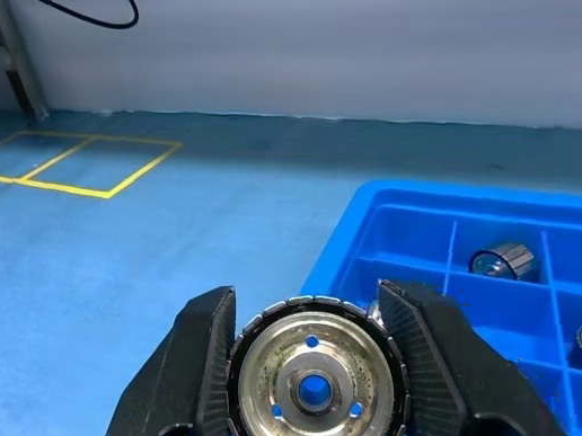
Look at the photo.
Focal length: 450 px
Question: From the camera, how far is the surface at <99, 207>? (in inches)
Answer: 20.3 in

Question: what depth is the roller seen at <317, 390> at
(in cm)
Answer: 8.3 cm

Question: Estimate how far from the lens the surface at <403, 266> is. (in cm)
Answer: 29.6 cm

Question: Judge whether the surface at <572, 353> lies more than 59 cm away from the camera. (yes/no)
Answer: no

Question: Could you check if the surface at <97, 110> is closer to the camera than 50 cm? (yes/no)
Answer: no

